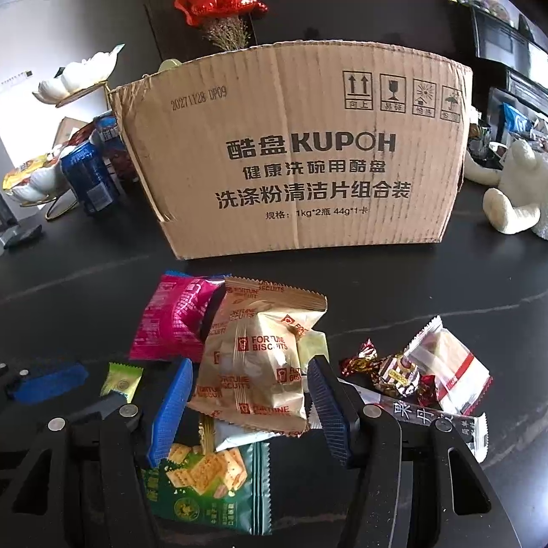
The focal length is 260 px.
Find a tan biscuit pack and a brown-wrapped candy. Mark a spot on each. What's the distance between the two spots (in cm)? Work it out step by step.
Tan biscuit pack: at (259, 362), depth ≈ 12.0 cm
Brown-wrapped candy: at (393, 372), depth ≈ 11.6 cm
Difference in the image plane ≈ 7.1 cm
Depth difference = 12.0 − 11.6 = 0.4 cm
Distance = √(difference in the image plane² + depth difference²) = √(7.1² + 0.4²) = 7.1 cm
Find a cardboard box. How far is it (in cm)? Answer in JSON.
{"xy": [288, 168], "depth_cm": 14.6}
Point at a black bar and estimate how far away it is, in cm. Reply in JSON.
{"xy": [426, 418], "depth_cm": 9.6}
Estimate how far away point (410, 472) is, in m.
0.096
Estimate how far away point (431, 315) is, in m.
0.147
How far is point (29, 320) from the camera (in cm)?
22.4
